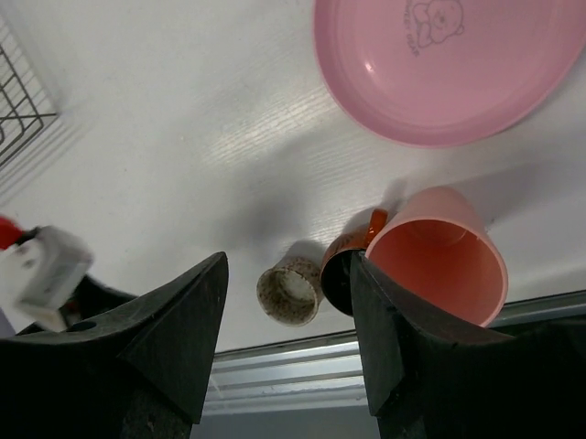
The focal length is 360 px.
Is the Euclidean distance from the gripper fingertips to the cup greater than 40 cm? (Y/N)
Answer: N.
Please indicate whether the gripper jaws are to the right or left of the pink plate seen at 434,73 in the image.
Answer: Left.
If the gripper travels 30 cm the way it's pointing, do its fingertips pass the point level with the pink plate seen at 434,73? (Y/N)
Answer: Y.
